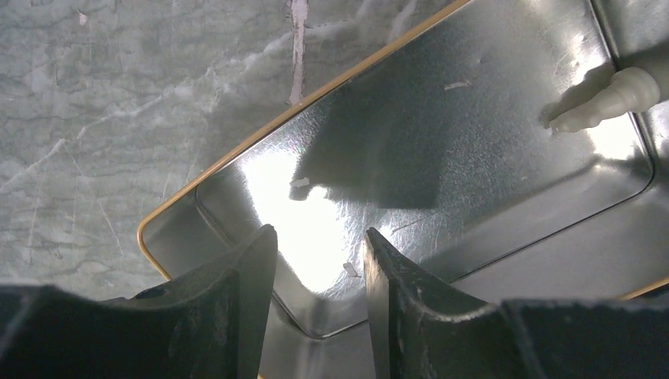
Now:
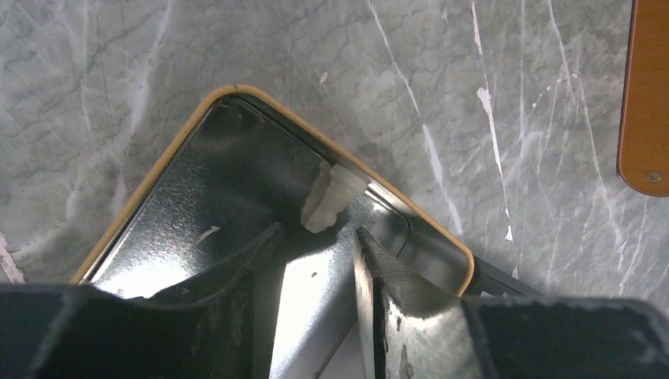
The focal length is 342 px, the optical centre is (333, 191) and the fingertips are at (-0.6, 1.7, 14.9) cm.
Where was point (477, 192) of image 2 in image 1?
out of view
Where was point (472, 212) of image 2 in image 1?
out of view
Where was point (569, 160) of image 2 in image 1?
out of view
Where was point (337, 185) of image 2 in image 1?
[621, 88]
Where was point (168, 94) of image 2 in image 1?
out of view
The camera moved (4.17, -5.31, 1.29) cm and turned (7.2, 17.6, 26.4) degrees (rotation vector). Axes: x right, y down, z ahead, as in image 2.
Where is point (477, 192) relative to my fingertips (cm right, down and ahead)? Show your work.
In image 1: out of view, so can't triangulate
Depth ~ 18.8 cm
Right of the camera = (x - centre x) * depth / focal length = (477 - 333) * 18.8 / 342 = 7.9 cm
Down from the camera = (y - centre y) * depth / focal length = (192 - 191) * 18.8 / 342 = 0.1 cm
Offset = (right, down, depth) - fingertips = (7.9, 0.1, 18.8) - (-0.6, 1.7, 14.9) = (8.5, -1.6, 3.9) cm
Between the fingers? no
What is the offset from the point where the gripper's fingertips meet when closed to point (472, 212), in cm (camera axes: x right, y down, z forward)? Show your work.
In image 1: out of view, so can't triangulate
Depth ~ 19.0 cm
Right of the camera = (x - centre x) * depth / focal length = (472 - 333) * 19.0 / 342 = 7.7 cm
Down from the camera = (y - centre y) * depth / focal length = (212 - 191) * 19.0 / 342 = 1.2 cm
Offset = (right, down, depth) - fingertips = (7.7, 1.2, 19.0) - (-0.6, 1.7, 14.9) = (8.3, -0.5, 4.1) cm
Between the fingers? no
